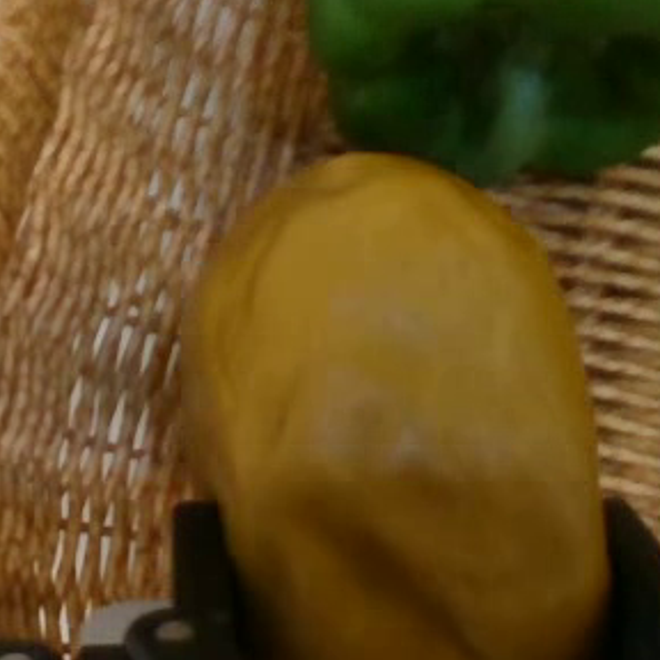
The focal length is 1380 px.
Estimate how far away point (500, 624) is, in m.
0.16
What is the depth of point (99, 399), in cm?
24.0
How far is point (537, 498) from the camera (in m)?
0.16
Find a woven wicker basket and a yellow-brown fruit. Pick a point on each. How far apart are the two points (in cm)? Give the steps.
Woven wicker basket: pixel (131, 88), depth ~ 24.4 cm
Yellow-brown fruit: pixel (390, 438), depth ~ 15.8 cm
Offset across the image ~ 6.3 cm
Depth offset = 24.4 - 15.8 = 8.6 cm
Total distance = sqrt(offset across the image**2 + depth offset**2) = sqrt(6.3**2 + 8.6**2) = 10.7 cm
